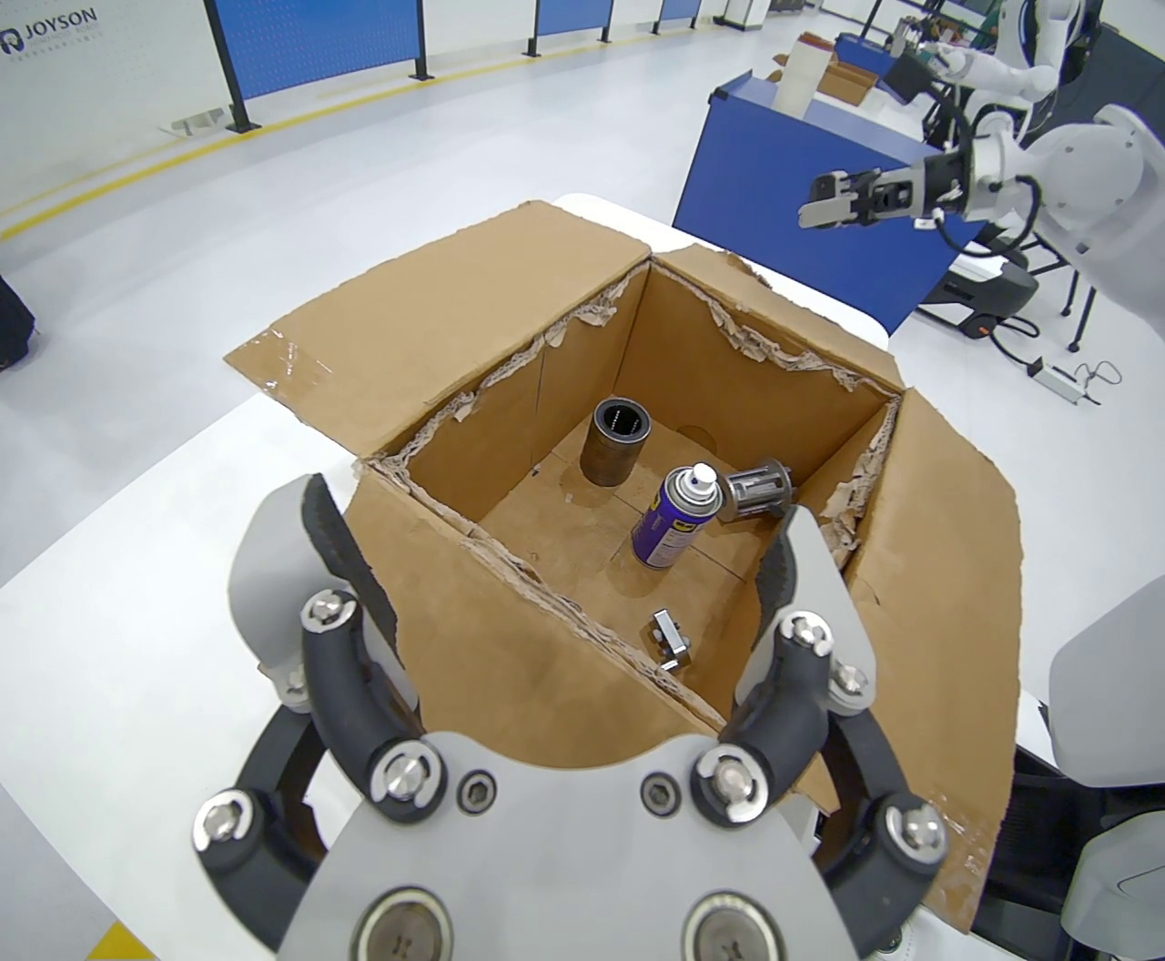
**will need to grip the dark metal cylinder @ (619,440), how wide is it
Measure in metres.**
0.049 m

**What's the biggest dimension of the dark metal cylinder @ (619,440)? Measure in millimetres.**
85 mm

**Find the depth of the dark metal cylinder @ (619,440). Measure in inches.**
14.1 in

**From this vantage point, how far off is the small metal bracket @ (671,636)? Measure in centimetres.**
32.5 cm

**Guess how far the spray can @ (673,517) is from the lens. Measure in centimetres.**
31.4 cm

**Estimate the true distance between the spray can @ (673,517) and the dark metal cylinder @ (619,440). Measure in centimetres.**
8.2 cm

